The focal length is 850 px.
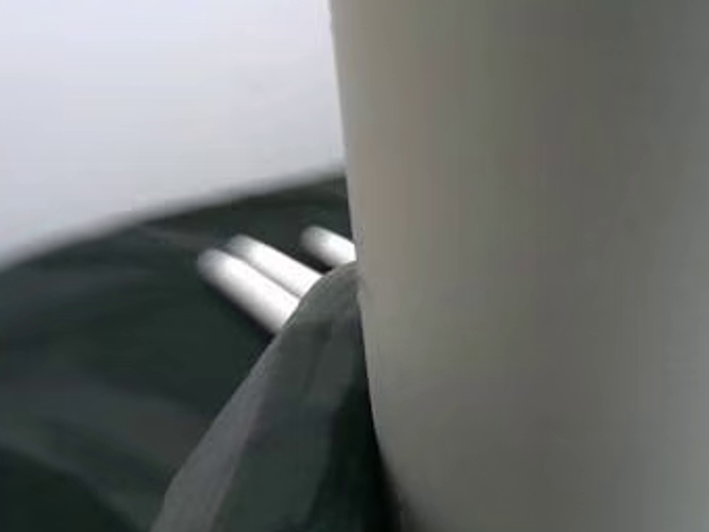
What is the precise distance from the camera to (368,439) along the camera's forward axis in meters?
0.065

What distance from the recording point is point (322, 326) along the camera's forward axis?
0.073 metres

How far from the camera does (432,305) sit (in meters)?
0.055

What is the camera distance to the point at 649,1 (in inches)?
1.97

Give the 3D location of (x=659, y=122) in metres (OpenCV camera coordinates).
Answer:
(0.020, -0.009, 0.053)

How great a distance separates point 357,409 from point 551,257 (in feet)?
0.071

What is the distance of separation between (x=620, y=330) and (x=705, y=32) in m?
0.020

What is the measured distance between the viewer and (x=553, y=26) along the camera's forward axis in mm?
52

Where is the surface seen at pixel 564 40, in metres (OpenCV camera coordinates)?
(0.013, -0.014, 0.052)

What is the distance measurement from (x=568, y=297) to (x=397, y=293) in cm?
1.2

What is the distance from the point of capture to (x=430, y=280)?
5.5 cm

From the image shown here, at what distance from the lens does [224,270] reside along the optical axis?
0.601m

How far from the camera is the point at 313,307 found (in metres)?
0.078

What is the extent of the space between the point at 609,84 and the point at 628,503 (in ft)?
0.092

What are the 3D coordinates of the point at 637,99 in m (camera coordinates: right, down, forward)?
(0.018, -0.011, 0.053)

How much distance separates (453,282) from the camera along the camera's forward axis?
54mm
